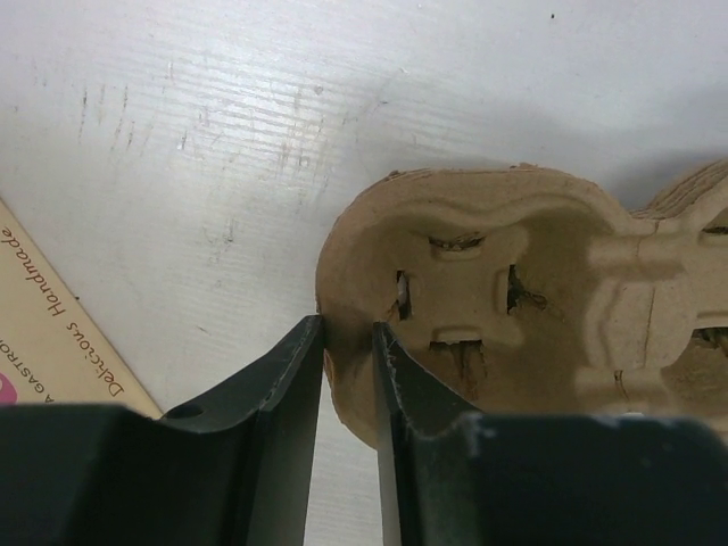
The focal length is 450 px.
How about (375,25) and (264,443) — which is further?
(375,25)

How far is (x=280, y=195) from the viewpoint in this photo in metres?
0.191

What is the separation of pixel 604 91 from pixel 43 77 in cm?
22.7

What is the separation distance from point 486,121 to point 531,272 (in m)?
0.064

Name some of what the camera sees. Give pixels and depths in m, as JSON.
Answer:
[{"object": "cardboard carrier", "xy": [478, 307], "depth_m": 0.185}]

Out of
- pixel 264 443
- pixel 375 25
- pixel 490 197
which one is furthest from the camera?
pixel 375 25

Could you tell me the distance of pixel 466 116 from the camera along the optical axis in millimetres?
182

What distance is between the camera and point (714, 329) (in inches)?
7.43

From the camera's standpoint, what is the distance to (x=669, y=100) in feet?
0.589

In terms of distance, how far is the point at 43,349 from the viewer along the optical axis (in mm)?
184

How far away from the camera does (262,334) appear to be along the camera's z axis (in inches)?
8.26

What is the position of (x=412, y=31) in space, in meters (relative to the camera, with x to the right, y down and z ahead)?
(0.020, -0.096, 0.173)

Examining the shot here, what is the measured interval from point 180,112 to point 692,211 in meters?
0.188

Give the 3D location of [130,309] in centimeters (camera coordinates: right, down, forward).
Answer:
(-10.8, 1.5, 20.7)

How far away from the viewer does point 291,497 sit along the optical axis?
9.3 centimetres

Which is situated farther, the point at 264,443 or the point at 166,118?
the point at 166,118

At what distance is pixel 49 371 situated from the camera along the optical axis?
18.2cm

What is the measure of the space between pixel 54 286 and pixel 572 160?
0.233m
